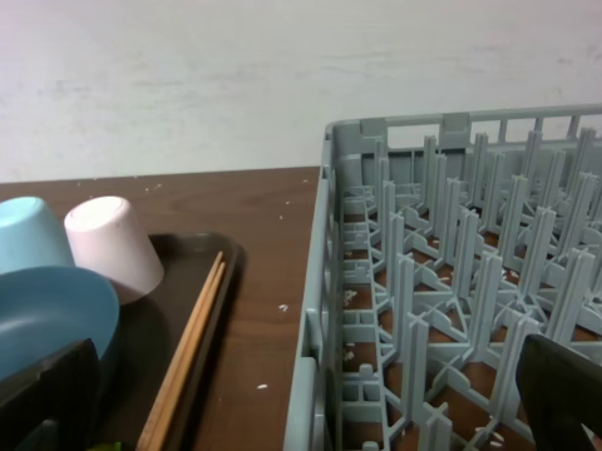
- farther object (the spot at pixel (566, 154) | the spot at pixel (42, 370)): The spot at pixel (566, 154)
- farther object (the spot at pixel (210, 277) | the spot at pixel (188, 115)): The spot at pixel (188, 115)
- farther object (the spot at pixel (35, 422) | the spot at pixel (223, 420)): The spot at pixel (223, 420)
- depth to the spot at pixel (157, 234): 45.0 cm
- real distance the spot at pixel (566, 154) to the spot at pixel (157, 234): 44.6 cm
